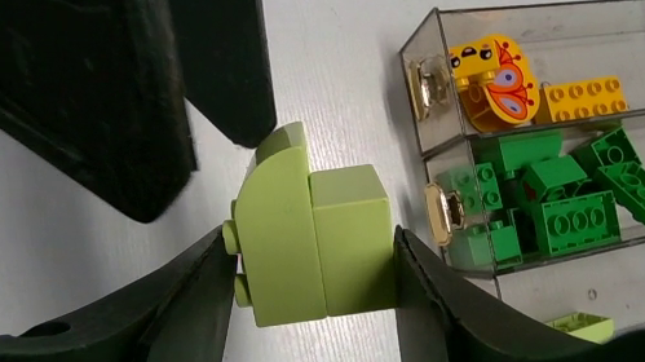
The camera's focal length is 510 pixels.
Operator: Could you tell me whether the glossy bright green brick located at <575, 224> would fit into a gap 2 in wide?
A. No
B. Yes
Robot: B. Yes
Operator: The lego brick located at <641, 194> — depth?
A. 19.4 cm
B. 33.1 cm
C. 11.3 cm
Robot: B. 33.1 cm
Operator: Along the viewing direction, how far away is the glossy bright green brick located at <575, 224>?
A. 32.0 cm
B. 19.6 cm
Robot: A. 32.0 cm
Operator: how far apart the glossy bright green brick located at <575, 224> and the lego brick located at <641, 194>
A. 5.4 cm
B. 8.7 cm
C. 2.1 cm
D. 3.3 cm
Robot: A. 5.4 cm
